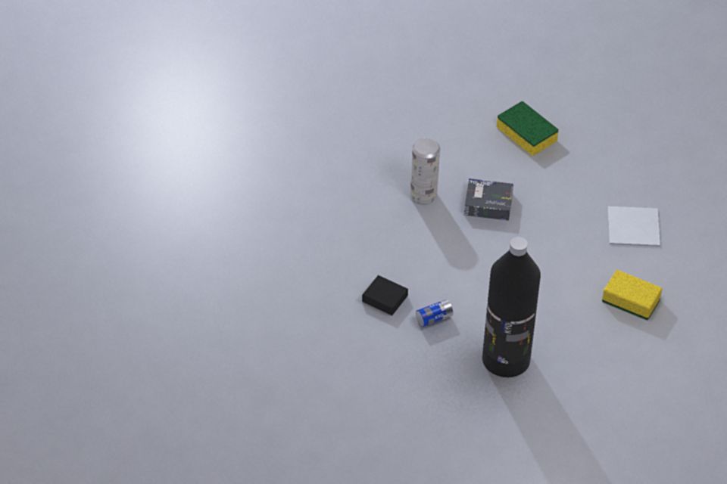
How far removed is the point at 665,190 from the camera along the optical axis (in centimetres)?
449.4

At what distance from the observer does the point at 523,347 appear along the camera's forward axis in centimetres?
411.5

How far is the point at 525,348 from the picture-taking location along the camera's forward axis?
412.2 centimetres

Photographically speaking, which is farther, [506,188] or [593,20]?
[593,20]

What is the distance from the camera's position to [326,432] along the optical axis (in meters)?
4.071

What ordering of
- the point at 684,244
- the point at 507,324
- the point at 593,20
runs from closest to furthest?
the point at 507,324 → the point at 684,244 → the point at 593,20

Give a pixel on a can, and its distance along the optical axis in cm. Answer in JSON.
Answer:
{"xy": [425, 170], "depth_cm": 438.0}

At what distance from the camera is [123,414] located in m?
4.087

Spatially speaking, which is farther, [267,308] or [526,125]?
[526,125]

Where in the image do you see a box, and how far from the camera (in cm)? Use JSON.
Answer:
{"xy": [385, 295], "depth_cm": 426.3}

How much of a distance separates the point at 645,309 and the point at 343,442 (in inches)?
24.70

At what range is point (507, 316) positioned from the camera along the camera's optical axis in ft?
13.267

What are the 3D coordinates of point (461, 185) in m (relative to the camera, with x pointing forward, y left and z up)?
(4.489, -0.190, 0.110)

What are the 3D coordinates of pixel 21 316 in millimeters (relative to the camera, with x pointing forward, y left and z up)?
(4236, 627, -137)

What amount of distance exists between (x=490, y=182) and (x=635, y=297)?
0.390m

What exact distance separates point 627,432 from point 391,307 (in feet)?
1.621

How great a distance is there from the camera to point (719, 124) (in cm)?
462.2

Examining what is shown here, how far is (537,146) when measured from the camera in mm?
4534

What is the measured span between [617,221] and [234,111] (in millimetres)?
798
